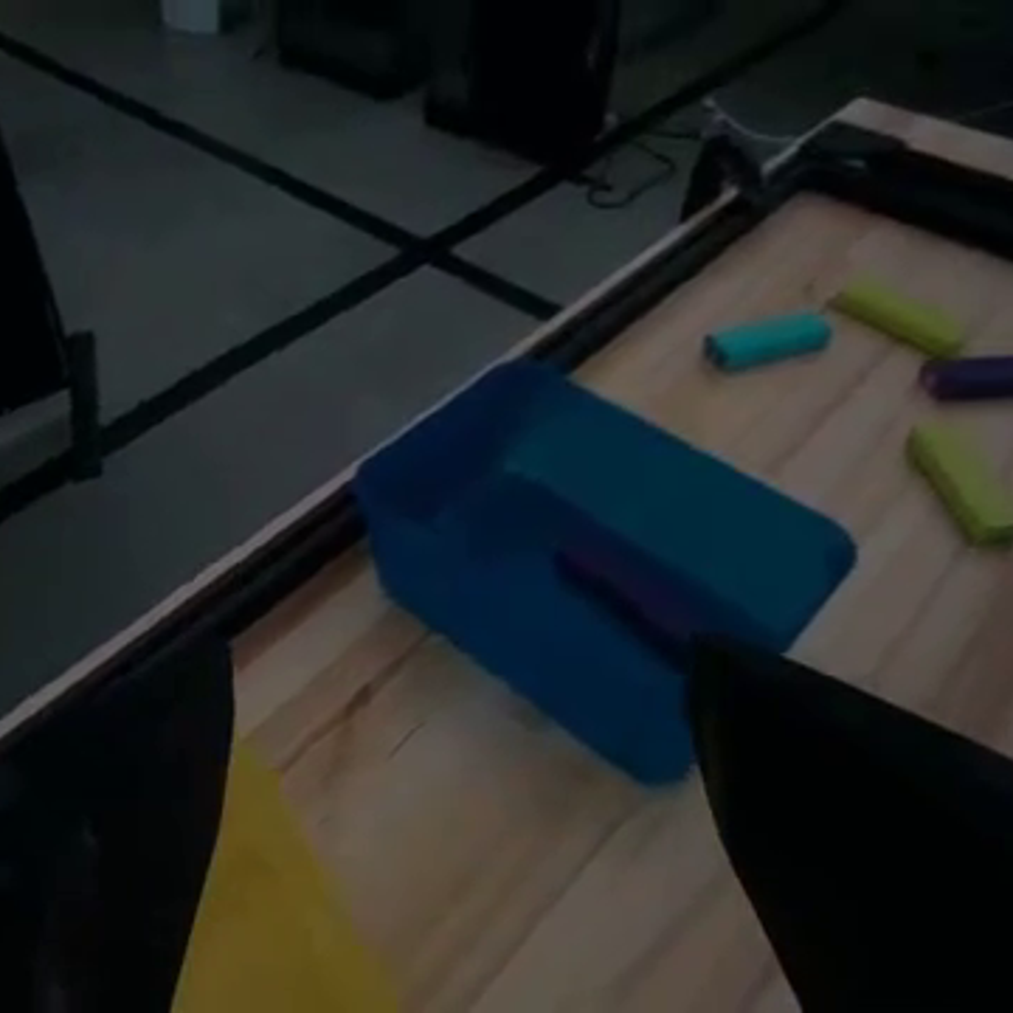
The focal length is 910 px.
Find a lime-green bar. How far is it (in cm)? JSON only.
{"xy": [989, 519], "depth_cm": 44.7}
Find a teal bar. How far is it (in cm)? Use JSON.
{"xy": [778, 339], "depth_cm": 54.8}
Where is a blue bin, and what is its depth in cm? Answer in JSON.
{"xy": [527, 474], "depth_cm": 48.4}
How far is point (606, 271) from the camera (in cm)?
213.8
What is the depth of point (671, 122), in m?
2.654
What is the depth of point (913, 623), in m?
0.421
